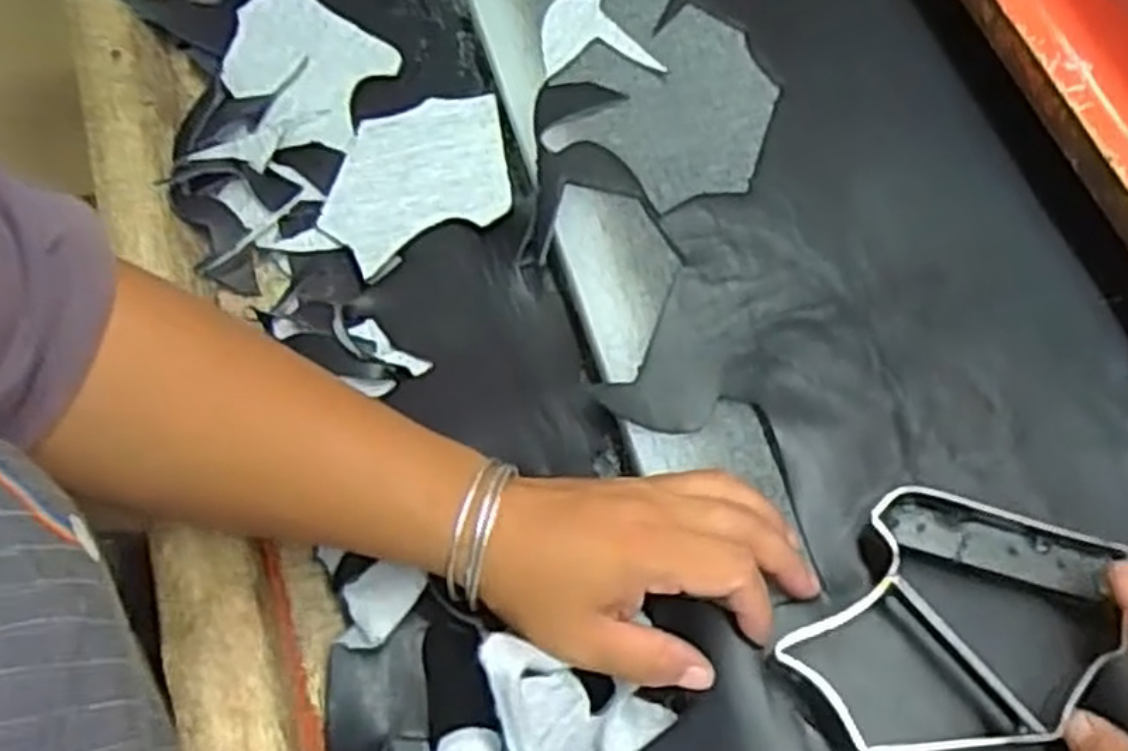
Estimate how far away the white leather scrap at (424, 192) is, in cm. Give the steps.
Edge pixels: (316, 223), (502, 139)
Physical size ≈ 11.8 cm
Apparent size = √((502 - 316)² + (223 - 139)²) = 204 px
Focal length ≈ 980 px
Distance from the camera = focal length × physical size / apparent size = 980 × 11.8 / 204 = 56.7 cm
